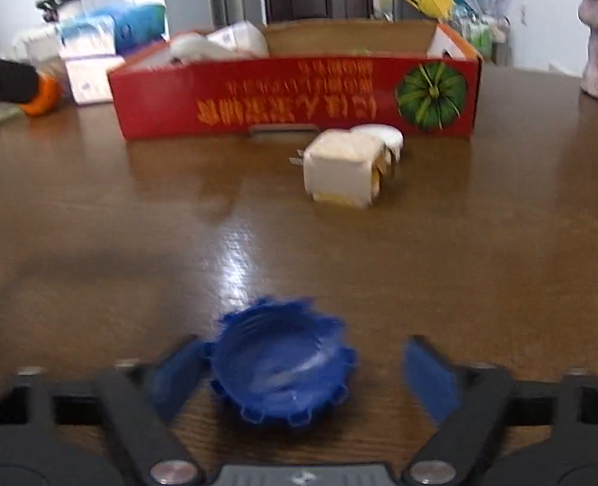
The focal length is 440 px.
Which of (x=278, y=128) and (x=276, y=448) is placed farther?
(x=278, y=128)

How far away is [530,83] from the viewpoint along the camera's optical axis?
1.622 feet

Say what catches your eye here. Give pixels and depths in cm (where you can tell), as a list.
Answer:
- cream plug adapter [345, 169]: 25.7 cm
- white cap [384, 136]
- blue bottle cap [282, 368]: 13.2 cm
- box [297, 95]: 34.7 cm

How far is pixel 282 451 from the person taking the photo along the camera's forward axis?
0.464 ft

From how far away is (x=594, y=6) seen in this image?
399mm

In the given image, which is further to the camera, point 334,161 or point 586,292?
point 334,161

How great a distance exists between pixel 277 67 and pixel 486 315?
0.815 ft

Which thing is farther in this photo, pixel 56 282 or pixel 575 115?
pixel 575 115

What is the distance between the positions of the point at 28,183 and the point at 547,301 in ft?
1.338

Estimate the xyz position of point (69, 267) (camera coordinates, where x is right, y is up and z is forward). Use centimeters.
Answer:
(-13.7, -1.5, 23.9)

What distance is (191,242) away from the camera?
0.251 meters

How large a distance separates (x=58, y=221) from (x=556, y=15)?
1.569 metres

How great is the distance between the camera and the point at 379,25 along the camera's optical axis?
19.53 inches

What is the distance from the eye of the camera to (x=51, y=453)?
5.5 cm

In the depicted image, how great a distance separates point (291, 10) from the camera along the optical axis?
4.269 meters

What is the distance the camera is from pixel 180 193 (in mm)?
299

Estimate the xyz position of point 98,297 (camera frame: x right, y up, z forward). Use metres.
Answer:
(-0.106, -0.029, 0.216)

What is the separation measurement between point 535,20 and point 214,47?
161.1 centimetres
